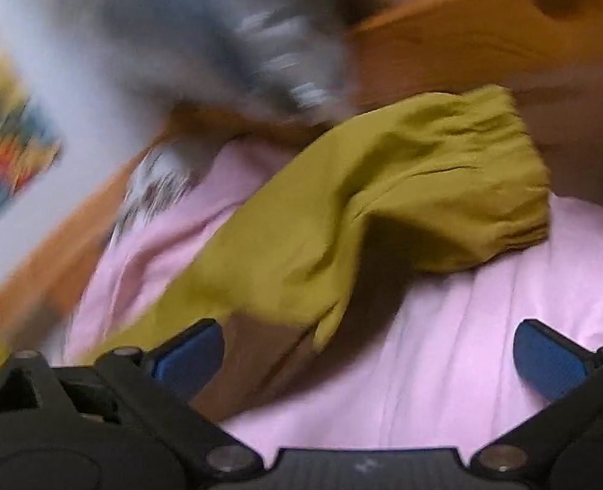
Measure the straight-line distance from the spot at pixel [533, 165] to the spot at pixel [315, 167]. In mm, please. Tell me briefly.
approx 100 millimeters
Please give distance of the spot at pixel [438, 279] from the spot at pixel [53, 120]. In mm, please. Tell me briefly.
approx 700 millimeters
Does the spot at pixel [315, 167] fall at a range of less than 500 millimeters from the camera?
yes
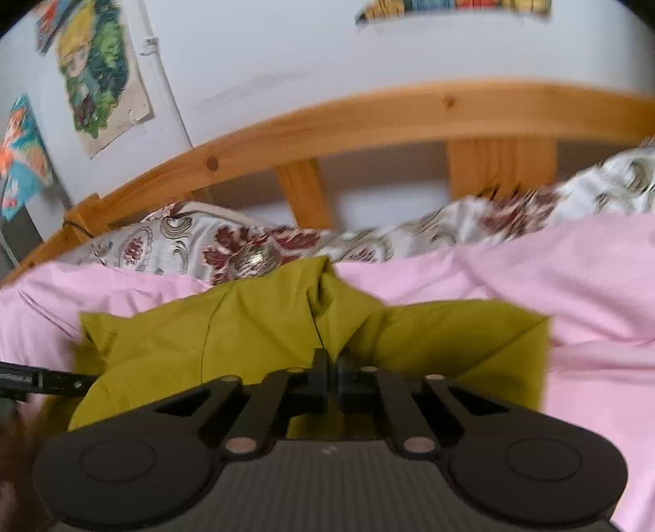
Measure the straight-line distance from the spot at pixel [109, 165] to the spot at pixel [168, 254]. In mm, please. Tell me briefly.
approx 360 millimeters
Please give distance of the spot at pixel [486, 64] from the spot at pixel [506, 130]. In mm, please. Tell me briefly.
approx 101 millimeters
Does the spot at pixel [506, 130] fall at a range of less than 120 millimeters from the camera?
no
